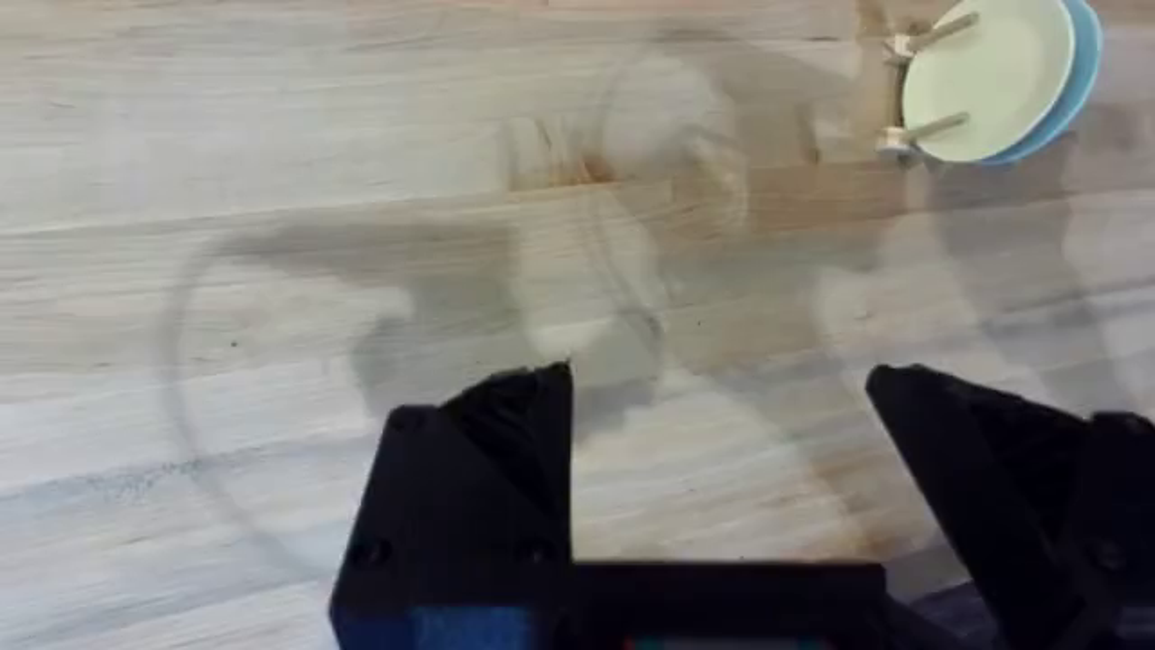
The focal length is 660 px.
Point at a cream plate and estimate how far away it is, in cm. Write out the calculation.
Location: (993, 73)
Endpoints: (906, 81), (1065, 81)
Size in pixels = 1065 - 906 = 159 px
Physical size ≈ 10.7 cm
Distance from the camera = focal length * physical size / size in pixels = 660 * 10.7 / 159 = 44.4 cm
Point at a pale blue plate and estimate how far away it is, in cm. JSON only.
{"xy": [1016, 154], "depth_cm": 44.5}
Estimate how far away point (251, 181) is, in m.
0.389
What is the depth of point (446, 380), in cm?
42.7
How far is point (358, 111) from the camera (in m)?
0.402
